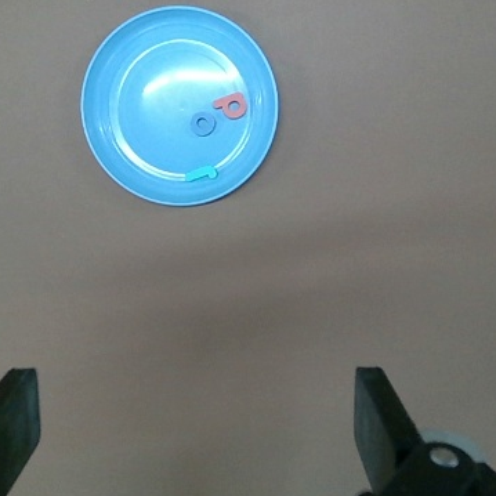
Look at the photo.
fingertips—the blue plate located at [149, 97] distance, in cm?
41.9cm.
